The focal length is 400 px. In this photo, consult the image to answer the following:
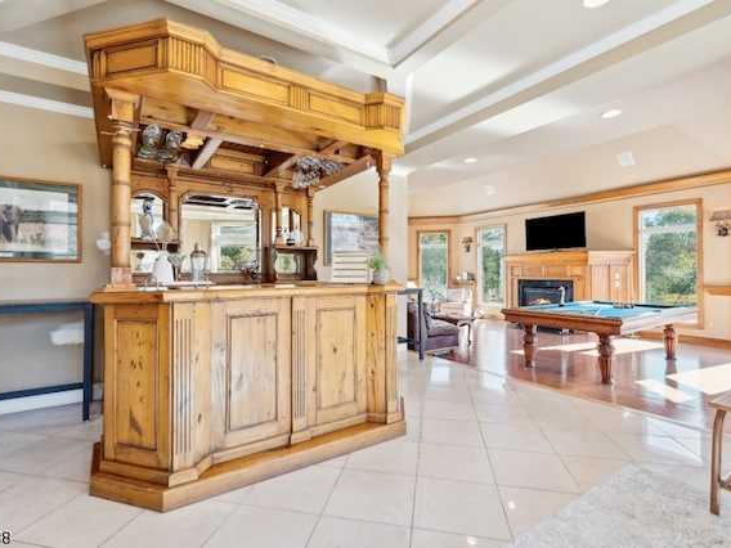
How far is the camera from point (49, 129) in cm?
334

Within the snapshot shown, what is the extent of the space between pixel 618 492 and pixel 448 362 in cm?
303

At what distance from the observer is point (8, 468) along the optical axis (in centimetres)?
223

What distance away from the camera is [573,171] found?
8051mm

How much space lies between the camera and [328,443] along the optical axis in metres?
2.41

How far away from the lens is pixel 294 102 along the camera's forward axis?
2.30 metres

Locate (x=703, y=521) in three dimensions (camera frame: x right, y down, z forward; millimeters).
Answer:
(1517, 1113, 1835)

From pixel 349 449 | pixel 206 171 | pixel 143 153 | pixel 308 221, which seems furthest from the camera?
pixel 308 221

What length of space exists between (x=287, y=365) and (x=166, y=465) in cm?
78

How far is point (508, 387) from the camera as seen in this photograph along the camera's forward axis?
3.99 meters

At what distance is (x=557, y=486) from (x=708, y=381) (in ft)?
12.0

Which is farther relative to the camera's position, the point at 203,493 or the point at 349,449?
the point at 349,449

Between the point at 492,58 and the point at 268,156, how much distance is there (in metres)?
2.16

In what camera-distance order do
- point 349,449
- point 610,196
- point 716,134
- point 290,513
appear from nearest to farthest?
point 290,513, point 349,449, point 716,134, point 610,196

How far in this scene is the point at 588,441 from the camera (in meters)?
2.70

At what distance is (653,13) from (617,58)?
0.32m

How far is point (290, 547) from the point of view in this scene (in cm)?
162

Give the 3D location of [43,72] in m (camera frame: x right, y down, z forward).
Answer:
(-2.45, -1.53, 2.95)

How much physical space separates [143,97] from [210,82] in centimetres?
36

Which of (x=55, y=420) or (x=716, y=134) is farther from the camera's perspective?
(x=716, y=134)

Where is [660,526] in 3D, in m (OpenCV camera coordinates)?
(1.30, 1.11, 1.79)

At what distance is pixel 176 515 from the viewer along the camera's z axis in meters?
1.82

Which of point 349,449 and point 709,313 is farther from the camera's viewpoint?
point 709,313
